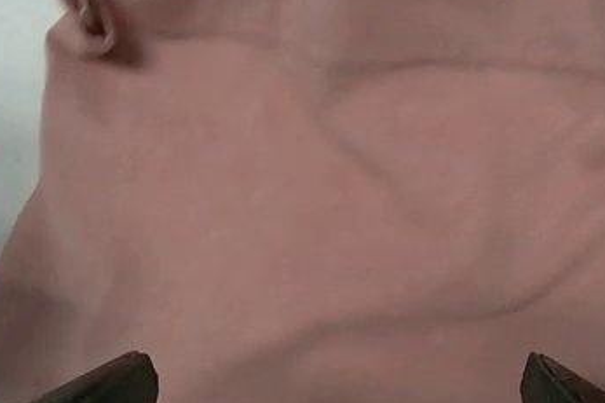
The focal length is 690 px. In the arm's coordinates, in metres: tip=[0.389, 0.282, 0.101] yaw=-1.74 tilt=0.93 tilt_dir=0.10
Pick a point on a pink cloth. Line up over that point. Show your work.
Pink cloth: pixel (394, 128)
Where the gripper would land: (429, 344)
Error right in the picture ≈ -0.012 m
Error up in the picture ≈ 0.072 m
Picture right, in the arm's axes = (cos(yaw), sin(yaw)) = (cos(-1.74), sin(-1.74)) = (-0.168, -0.986)
Picture up, in the arm's axes = (-sin(yaw), cos(yaw)) = (0.986, -0.168)
Move = error right × picture right + error up × picture up = -0.012 × (-0.168, -0.986) + 0.072 × (0.986, -0.168) = (0.073, 0.000) m
Goal = tip + move = (0.389, 0.282) + (0.073, 0.000) = (0.462, 0.282) m
Length of the move = √(0.073² + 0.000²) = 0.073 m
Lined up already (within 0.02 m)? 0.073 ≥ 0.02, so no
